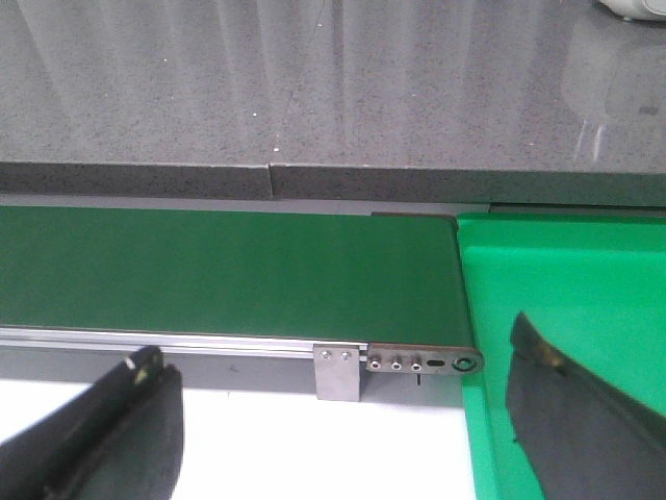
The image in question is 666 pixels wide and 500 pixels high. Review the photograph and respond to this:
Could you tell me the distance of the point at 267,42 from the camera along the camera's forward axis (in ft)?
2.541

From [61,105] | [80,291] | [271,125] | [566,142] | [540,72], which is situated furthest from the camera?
[540,72]

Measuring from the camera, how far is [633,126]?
0.544 metres

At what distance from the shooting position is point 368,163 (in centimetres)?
50.3

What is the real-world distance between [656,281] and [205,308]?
0.421 metres

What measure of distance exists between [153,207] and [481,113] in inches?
14.76

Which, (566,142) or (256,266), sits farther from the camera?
(566,142)

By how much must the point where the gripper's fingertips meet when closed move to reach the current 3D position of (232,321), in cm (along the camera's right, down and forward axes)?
(-7.6, 3.0, 26.7)

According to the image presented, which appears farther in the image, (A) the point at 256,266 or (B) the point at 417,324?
(A) the point at 256,266

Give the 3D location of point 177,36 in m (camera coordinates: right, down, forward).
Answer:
(-0.236, -0.312, 0.801)

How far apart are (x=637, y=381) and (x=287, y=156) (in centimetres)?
36.3

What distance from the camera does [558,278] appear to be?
504 millimetres

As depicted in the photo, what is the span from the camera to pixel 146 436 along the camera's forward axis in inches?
3.90

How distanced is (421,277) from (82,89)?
19.91 inches

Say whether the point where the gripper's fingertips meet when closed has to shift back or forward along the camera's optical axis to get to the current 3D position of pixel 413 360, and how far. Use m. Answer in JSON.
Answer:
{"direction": "forward", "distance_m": 0.248}

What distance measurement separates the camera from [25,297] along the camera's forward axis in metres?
0.409

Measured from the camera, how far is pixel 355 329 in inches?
14.73

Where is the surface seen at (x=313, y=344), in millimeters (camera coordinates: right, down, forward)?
(-11, 76, 368)

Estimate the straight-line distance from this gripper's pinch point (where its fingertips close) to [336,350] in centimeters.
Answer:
25.6

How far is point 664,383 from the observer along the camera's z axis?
409 mm

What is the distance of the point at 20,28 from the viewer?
33.56 inches

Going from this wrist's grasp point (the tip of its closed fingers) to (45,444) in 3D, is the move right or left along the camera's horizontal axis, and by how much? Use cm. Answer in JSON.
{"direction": "left", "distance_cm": 4.5}

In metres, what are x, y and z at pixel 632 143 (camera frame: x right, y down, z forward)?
(0.302, -0.095, 0.517)

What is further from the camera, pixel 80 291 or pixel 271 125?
pixel 271 125

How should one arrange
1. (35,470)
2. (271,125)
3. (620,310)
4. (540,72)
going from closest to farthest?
(35,470) → (620,310) → (271,125) → (540,72)

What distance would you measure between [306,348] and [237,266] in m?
0.102

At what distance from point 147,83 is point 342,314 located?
449mm
